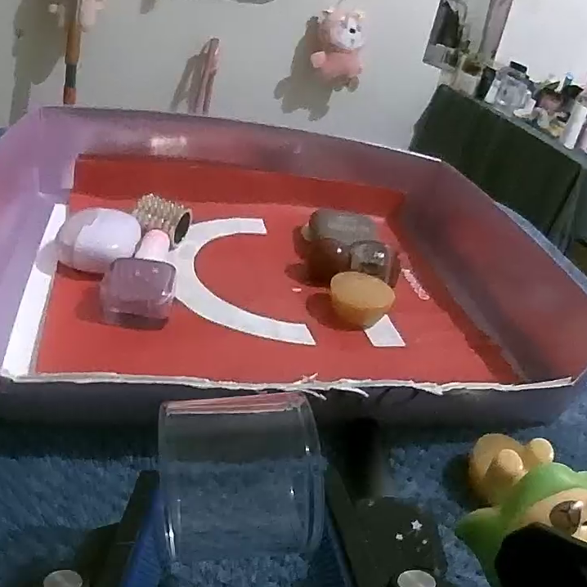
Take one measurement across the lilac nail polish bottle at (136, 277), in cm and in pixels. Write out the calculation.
Real size ≈ 3.4 cm
Edge pixels: (105, 276), (174, 279)
Apparent size = √((174 - 105)² + (279 - 276)²) = 69 px
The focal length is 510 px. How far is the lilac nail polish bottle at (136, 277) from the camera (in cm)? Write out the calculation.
Distance from the camera = focal length × real size / apparent size = 510 × 3.4 / 69 = 25.1 cm
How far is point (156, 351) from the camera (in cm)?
23.2
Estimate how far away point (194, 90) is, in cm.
130.3
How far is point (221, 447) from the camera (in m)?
0.114
